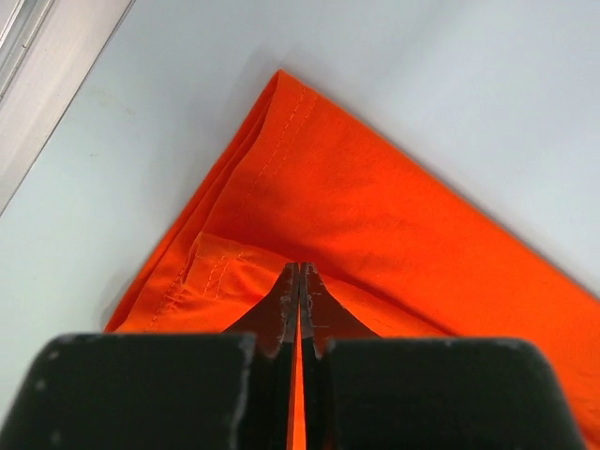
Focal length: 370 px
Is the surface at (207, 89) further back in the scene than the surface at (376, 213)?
No.
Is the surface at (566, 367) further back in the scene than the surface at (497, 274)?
Yes.
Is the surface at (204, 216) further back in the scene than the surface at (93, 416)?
Yes.
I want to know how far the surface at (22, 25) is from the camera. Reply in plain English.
The camera is separated from the surface at (22, 25) by 12.9 cm.
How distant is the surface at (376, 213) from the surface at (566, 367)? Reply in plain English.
The straight-line distance between the surface at (566, 367) and the surface at (376, 213) is 19.3 cm.
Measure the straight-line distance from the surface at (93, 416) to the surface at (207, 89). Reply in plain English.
distance from the surface at (93, 416) to the surface at (207, 89) is roughly 13.6 cm
